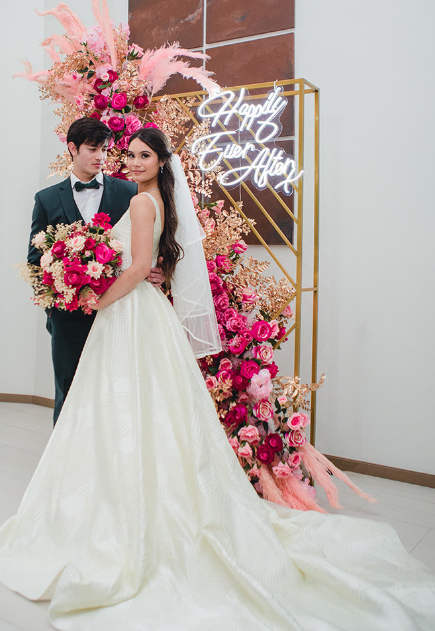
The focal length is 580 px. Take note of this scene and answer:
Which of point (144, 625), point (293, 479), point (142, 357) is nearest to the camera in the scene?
point (144, 625)

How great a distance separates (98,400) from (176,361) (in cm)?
32

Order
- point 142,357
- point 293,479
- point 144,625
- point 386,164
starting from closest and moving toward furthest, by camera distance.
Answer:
point 144,625 → point 142,357 → point 293,479 → point 386,164

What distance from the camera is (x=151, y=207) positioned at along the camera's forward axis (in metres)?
2.23

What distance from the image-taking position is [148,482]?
200 centimetres

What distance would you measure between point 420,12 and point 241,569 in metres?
2.95

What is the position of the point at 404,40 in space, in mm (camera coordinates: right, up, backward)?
(1017, 1494, -3204)

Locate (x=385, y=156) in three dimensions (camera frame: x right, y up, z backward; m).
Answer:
(0.94, 0.89, -3.27)

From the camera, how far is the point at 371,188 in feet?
10.9

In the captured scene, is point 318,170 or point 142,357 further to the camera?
point 318,170

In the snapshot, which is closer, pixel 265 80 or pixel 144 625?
pixel 144 625

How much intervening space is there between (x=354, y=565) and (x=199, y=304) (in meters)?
1.16

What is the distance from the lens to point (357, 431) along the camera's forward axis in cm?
337

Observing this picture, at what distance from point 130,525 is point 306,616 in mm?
630

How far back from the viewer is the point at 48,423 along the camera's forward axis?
4.27m

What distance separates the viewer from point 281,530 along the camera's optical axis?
7.13 ft

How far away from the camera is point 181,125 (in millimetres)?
3557

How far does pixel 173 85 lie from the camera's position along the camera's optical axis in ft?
13.1

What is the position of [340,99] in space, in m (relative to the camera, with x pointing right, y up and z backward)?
(0.72, 1.25, -3.40)

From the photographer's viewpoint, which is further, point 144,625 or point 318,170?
point 318,170

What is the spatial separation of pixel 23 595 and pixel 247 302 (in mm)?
1720

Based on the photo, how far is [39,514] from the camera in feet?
6.82

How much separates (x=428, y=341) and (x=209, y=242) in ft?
4.31
